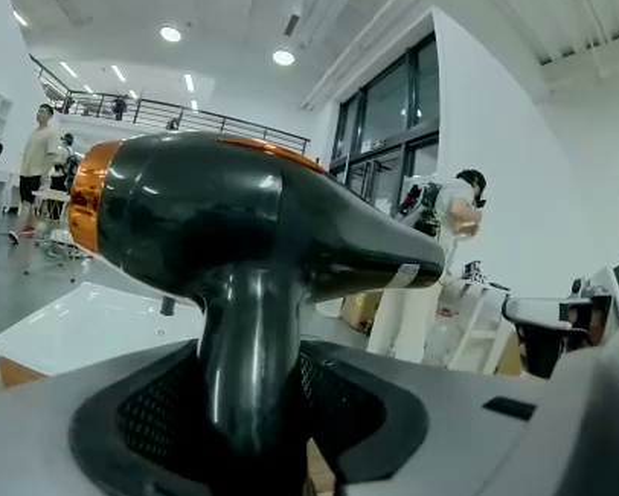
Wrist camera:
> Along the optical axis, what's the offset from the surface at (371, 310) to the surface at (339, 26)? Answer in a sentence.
Depth-wise, the surface at (339, 26) exceeds the surface at (371, 310) by 1.60 metres.
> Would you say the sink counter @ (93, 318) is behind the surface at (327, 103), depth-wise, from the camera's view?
No
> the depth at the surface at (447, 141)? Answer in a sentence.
Looking through the camera, the surface at (447, 141) is about 2.49 metres away.
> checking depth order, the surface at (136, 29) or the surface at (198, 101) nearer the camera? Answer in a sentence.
Of the surface at (198, 101) and the surface at (136, 29), the one nearer the lens is the surface at (136, 29).
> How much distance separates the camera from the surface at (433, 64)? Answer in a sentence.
The surface at (433, 64) is at a depth of 3.20 metres.
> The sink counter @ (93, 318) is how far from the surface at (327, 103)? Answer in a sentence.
The distance from the surface at (327, 103) to the sink counter @ (93, 318) is 7.07 metres.
